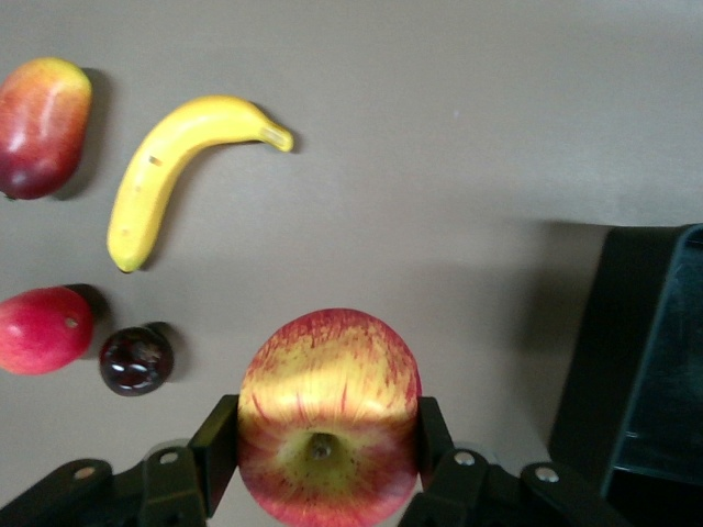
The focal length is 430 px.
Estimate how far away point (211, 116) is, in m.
0.33
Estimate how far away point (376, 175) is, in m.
0.37
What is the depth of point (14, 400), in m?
0.43
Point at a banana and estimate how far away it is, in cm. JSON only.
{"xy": [211, 120], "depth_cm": 33.4}
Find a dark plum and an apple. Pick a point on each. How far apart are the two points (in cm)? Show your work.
Dark plum: pixel (137, 354), depth ≈ 36.0 cm
Apple: pixel (331, 390), depth ≈ 13.2 cm
Offset in the image plane ≈ 18.1 cm
Depth offset = 36.0 - 13.2 = 22.8 cm
Distance = sqrt(offset in the image plane^2 + depth offset^2) = sqrt(18.1^2 + 22.8^2) = 29.1 cm
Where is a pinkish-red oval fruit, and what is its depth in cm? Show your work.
Pixel: (47, 321)
Edges: (46, 288), (46, 372)
Span in pixels = 372 - 288 = 84 px
Actual span ≈ 7.2 cm
Depth = focal length * actual span / span in pixels = 430 * 7.2 / 84 = 36.9 cm
